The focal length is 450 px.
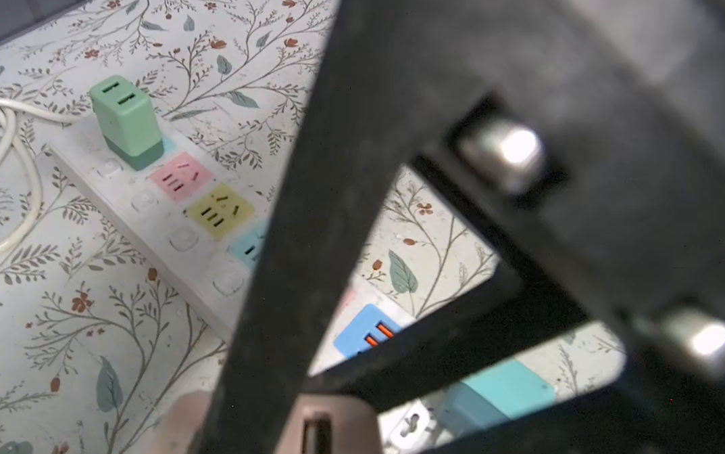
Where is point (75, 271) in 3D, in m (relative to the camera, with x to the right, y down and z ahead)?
(-0.193, 0.028, 0.273)

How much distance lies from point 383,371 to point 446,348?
1.3 centimetres

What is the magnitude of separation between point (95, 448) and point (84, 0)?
512 millimetres

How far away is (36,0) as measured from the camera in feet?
1.50

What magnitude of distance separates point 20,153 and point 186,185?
159mm

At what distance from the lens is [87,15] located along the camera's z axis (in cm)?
45.5

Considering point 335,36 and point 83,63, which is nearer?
point 335,36

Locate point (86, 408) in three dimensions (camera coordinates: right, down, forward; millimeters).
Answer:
(-154, 95, 226)

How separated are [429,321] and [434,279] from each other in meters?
0.22

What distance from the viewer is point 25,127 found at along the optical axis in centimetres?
34.5

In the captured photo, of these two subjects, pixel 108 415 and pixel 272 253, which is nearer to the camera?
pixel 272 253

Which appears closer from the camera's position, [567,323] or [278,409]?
[278,409]

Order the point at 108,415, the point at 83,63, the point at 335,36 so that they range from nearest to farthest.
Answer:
the point at 335,36, the point at 108,415, the point at 83,63

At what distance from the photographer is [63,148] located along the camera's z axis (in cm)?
29.6

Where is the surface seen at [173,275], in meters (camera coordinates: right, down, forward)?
(-0.114, 0.027, 0.256)

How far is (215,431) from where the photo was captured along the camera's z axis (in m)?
0.06

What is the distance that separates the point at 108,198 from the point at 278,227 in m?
0.28

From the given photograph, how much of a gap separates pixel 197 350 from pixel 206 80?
10.10 inches

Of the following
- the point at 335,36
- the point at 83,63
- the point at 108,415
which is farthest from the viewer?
the point at 83,63

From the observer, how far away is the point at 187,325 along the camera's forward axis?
0.873 feet

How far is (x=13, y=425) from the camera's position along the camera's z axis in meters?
0.21

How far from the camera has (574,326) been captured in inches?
3.73

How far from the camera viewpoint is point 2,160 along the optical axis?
0.32 meters
